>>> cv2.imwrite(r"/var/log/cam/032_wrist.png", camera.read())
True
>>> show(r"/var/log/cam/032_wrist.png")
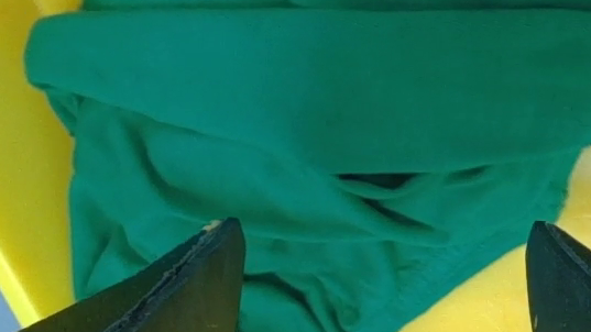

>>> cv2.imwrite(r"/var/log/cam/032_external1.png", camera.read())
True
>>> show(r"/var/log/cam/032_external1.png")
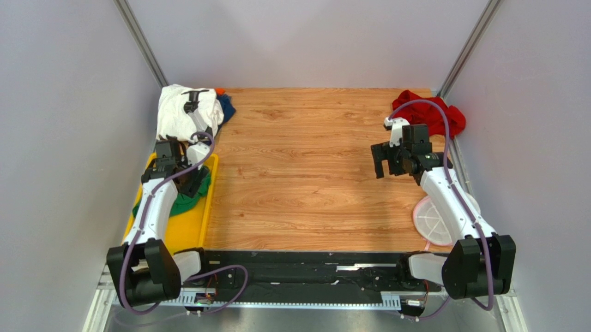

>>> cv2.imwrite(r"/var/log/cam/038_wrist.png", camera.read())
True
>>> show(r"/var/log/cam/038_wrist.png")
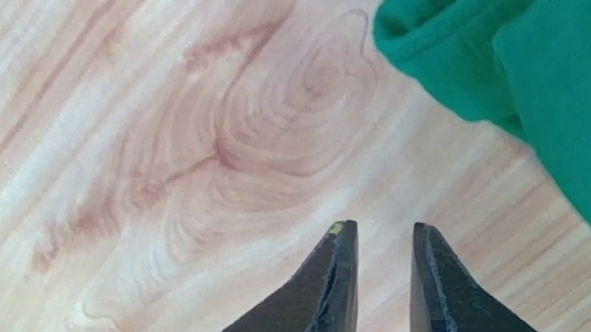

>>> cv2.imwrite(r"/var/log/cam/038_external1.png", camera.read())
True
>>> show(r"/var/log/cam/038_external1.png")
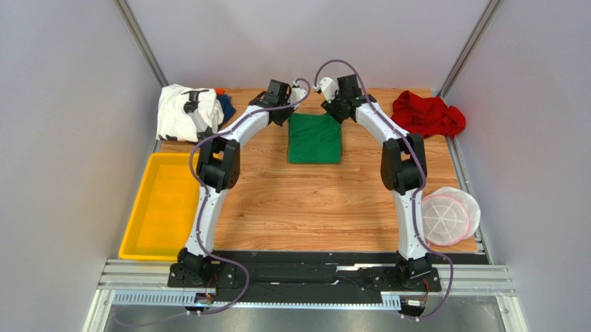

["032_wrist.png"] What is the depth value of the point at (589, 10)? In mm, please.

~142 mm

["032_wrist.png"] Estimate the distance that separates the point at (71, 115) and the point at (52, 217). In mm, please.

~43 mm

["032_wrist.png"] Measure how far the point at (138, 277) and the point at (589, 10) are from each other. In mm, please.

~103 mm

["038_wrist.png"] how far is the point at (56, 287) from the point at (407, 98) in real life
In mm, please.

~146 mm

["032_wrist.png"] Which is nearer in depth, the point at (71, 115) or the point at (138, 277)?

the point at (138, 277)

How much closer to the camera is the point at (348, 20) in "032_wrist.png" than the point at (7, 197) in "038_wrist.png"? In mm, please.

99 mm

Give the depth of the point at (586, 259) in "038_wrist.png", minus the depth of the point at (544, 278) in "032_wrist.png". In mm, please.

44 mm

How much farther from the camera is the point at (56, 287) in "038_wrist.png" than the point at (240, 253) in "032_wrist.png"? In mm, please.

112 mm

